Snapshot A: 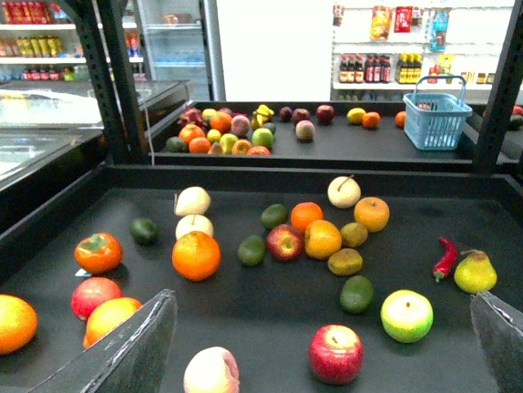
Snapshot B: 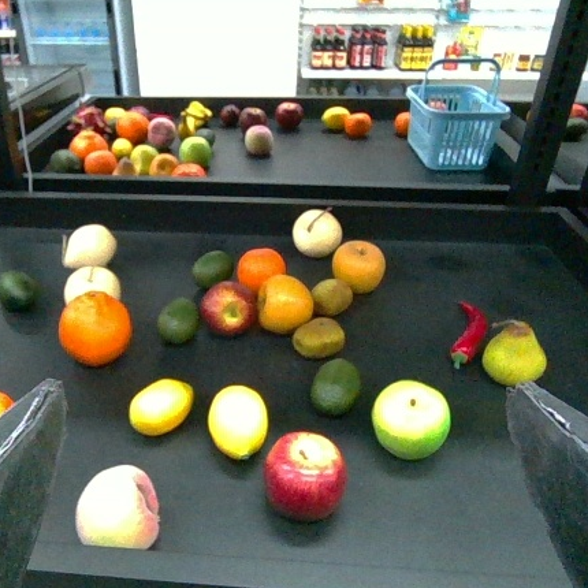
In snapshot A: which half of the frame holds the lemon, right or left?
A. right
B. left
A
